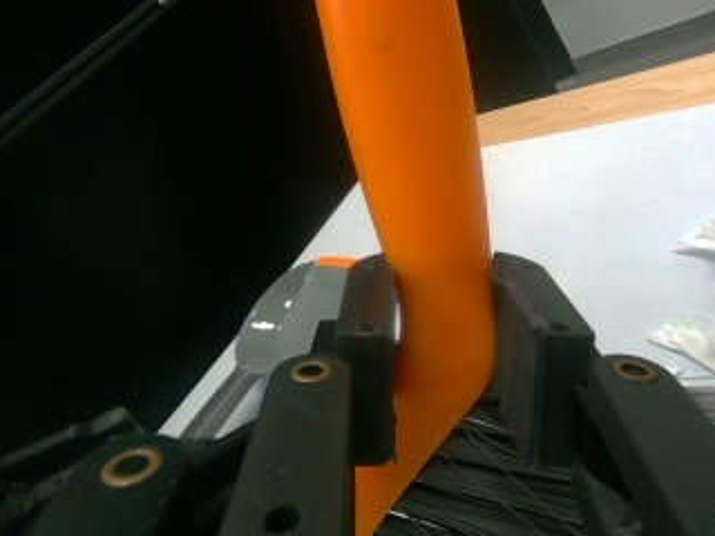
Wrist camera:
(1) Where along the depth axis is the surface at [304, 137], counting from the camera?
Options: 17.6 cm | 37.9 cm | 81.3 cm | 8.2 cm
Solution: 81.3 cm
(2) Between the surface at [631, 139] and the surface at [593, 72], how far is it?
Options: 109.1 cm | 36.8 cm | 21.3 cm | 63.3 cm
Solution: 109.1 cm
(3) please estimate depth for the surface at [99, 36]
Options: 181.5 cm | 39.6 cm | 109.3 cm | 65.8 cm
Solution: 65.8 cm
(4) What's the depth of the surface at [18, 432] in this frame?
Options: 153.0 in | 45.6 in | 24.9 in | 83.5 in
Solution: 24.9 in
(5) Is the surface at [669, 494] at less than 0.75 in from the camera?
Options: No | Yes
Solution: No
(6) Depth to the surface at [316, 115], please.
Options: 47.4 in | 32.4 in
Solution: 32.4 in
